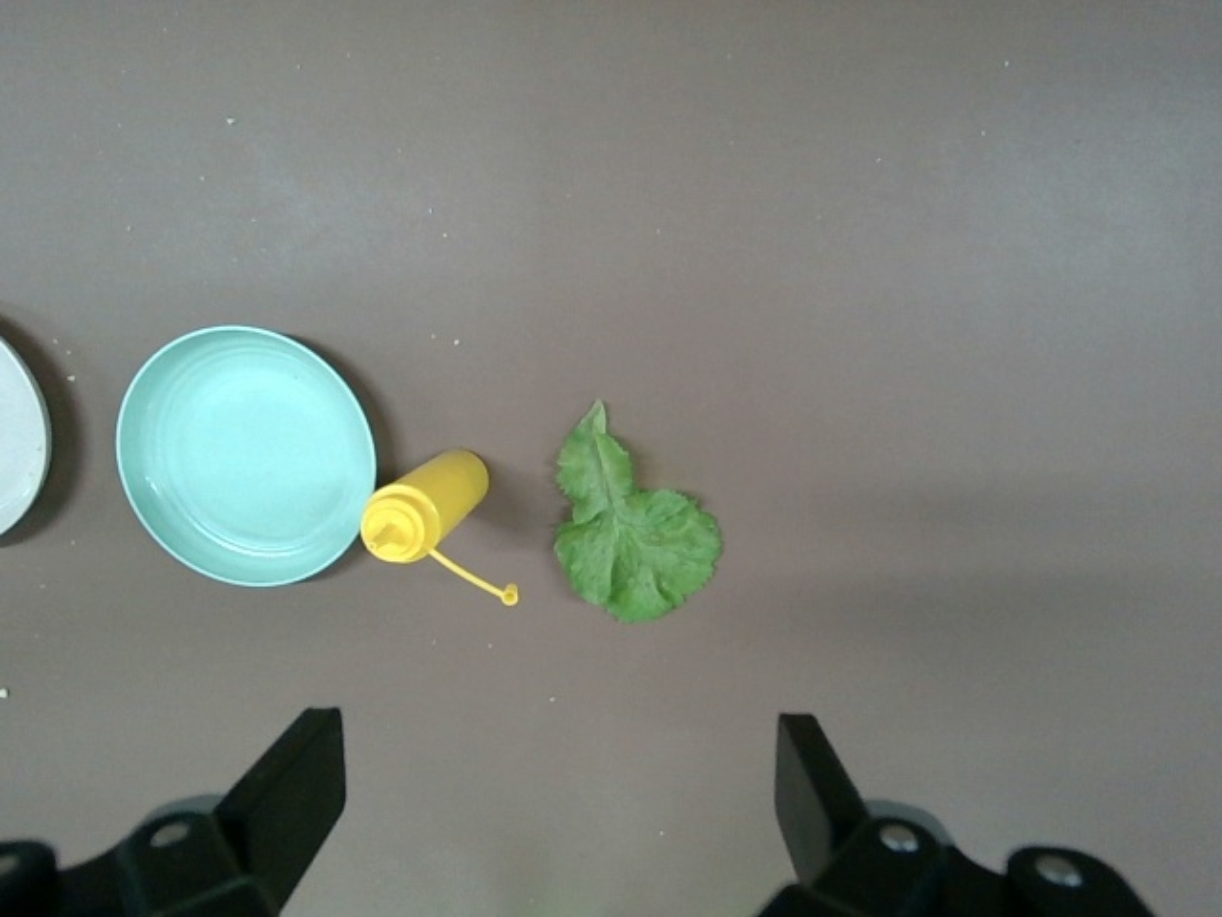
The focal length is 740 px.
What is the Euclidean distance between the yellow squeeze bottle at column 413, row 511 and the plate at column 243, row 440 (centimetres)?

Around 23.0 cm

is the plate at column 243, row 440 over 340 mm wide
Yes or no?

No

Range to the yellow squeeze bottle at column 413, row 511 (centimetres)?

Around 42.0 cm

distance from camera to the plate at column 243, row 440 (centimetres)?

Around 56.6 cm

